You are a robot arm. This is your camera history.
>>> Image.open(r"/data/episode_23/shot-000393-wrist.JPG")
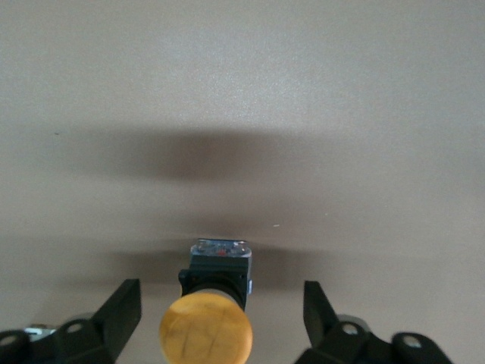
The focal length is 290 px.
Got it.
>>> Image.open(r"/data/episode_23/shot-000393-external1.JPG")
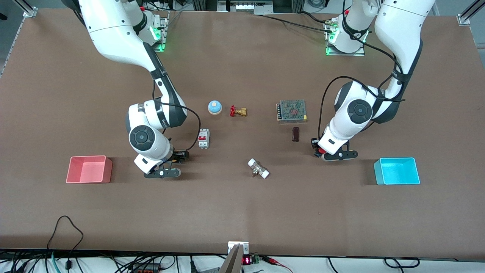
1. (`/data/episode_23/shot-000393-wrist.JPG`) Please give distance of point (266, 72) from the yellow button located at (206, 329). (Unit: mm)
141 mm.
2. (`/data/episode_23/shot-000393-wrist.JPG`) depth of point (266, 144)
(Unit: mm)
183 mm.
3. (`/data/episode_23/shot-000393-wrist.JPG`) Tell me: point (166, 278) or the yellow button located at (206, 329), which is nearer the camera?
The yellow button located at (206, 329).
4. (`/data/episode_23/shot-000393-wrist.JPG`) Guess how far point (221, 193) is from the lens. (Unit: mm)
188 mm.
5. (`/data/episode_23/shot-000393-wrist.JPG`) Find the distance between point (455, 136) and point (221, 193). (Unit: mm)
155 mm.
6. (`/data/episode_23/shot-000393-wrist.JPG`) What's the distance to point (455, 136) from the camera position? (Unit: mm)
187 mm.
